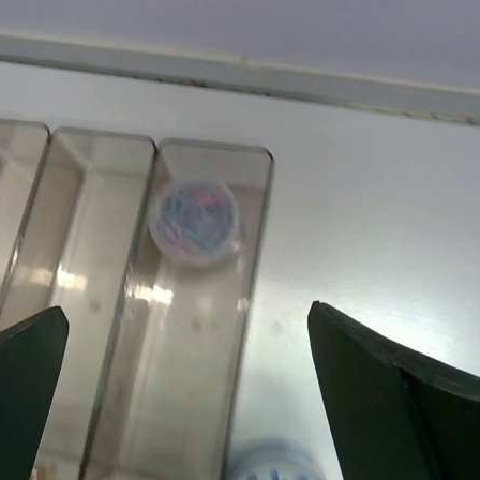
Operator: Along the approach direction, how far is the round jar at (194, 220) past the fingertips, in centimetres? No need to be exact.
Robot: Approx. 12 cm.
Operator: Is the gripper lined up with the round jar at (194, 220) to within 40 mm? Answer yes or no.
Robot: No.
